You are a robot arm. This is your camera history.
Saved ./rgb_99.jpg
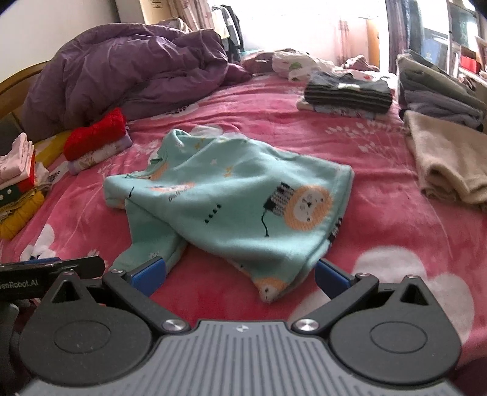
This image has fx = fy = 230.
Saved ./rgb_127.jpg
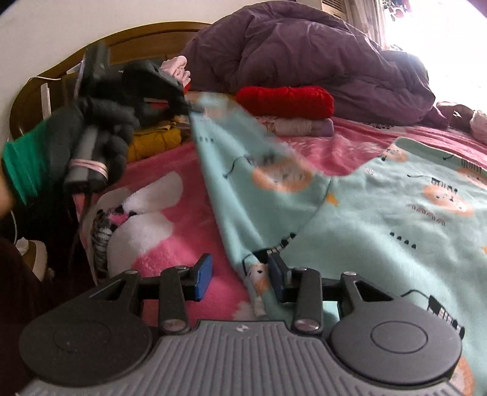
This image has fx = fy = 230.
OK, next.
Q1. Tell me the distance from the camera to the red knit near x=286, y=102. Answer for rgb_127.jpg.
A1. 0.401 m

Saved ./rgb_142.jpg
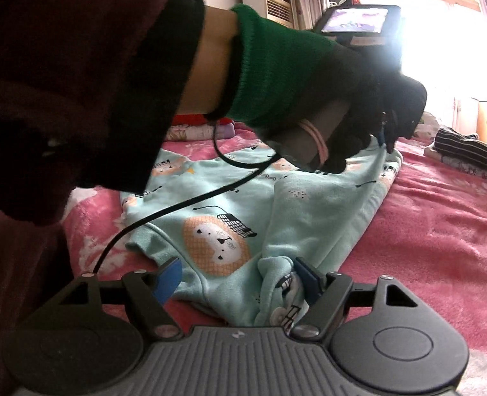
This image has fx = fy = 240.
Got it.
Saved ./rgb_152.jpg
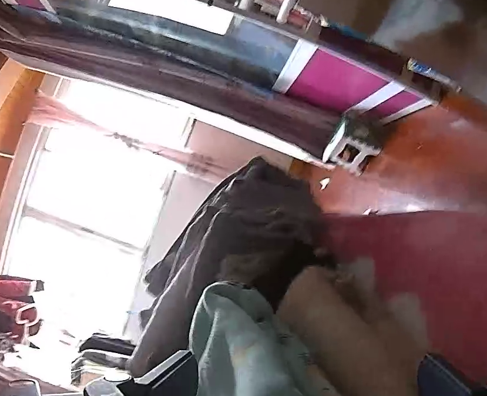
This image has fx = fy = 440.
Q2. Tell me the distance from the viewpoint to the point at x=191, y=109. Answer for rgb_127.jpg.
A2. 0.288 m

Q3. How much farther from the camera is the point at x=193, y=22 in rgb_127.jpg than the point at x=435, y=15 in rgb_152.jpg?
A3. 0.403 m

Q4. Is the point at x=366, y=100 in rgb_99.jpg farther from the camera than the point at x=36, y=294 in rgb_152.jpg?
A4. no

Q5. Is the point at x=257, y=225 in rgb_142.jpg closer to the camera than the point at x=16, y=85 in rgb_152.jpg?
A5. yes

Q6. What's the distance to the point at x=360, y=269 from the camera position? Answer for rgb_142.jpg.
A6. 0.166 m

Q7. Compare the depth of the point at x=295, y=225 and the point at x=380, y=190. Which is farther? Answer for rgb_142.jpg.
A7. the point at x=380, y=190

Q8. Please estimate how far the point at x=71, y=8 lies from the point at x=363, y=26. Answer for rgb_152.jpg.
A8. 1.557 m

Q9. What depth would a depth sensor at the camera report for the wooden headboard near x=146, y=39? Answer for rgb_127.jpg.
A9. 0.956 m

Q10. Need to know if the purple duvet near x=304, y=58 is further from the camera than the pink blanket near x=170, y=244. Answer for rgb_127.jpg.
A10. yes

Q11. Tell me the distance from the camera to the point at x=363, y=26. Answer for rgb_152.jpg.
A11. 0.846 m

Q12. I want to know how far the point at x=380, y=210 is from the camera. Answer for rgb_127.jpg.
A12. 0.181 m

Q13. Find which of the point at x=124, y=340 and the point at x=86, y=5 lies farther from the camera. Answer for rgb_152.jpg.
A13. the point at x=124, y=340

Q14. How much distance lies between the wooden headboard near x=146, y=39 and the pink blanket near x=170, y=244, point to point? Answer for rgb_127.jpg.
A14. 1.345 m

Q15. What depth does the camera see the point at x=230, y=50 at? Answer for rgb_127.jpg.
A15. 0.678 m

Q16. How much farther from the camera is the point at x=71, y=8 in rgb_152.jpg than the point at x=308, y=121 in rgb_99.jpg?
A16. 1.387 m

